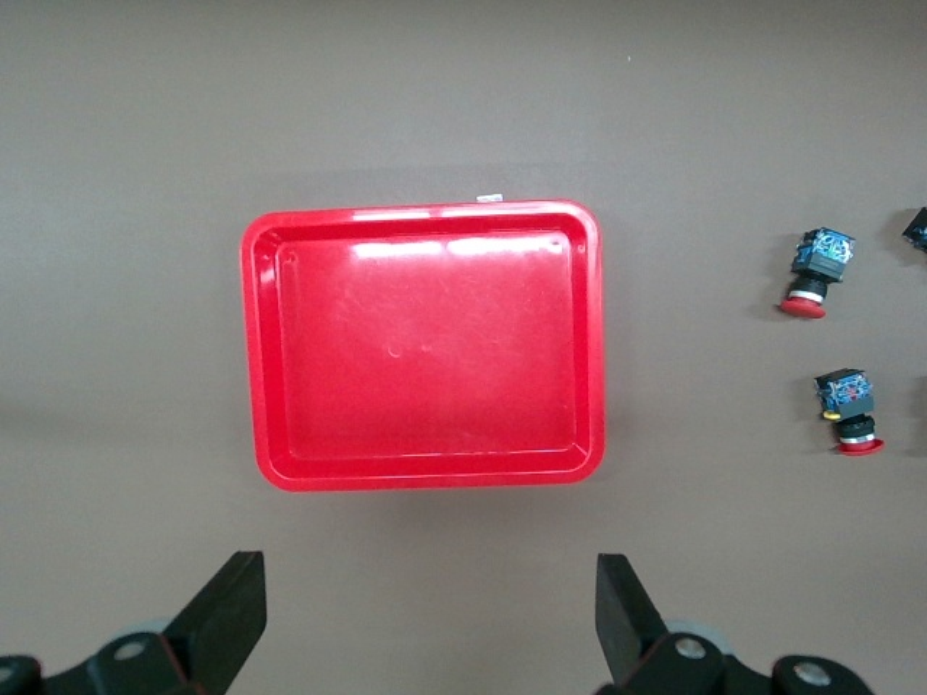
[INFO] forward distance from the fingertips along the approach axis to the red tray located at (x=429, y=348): 40.2 cm
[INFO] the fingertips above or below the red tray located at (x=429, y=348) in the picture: Below
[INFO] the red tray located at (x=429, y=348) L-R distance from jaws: Left 2.9 cm
